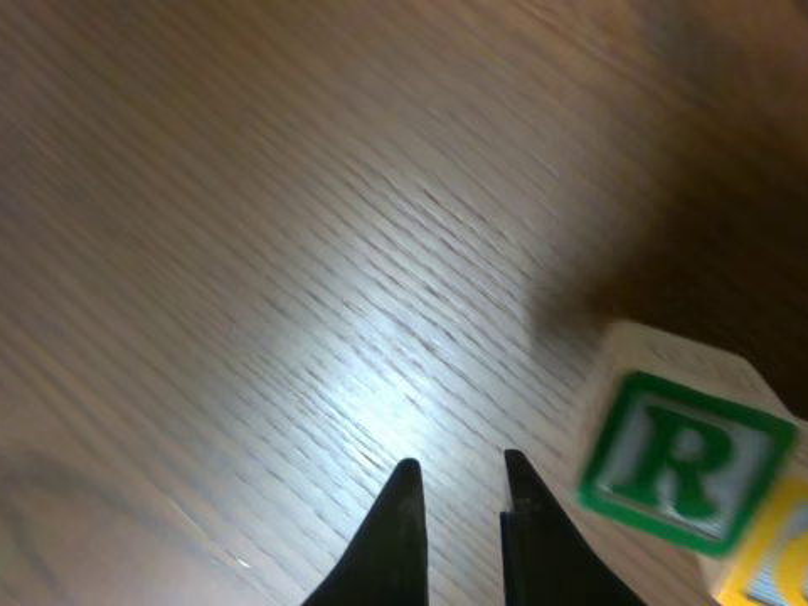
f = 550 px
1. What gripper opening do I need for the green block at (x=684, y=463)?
About 1.1 in, judging by the image.
